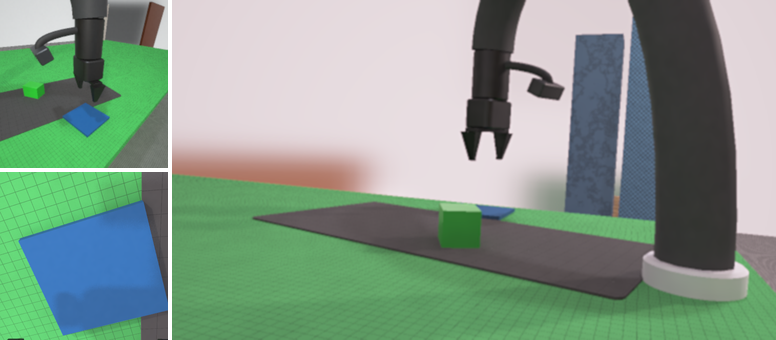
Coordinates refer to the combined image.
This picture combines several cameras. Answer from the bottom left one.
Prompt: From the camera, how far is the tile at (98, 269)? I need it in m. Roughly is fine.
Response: 0.21 m

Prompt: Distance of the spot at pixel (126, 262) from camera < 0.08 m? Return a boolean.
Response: false

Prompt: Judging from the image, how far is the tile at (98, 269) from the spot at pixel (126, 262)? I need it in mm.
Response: 24 mm

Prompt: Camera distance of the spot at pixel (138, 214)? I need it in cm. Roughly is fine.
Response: 19 cm

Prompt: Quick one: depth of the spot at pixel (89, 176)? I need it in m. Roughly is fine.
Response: 0.19 m

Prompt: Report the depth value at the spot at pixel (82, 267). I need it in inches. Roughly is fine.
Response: 8 in

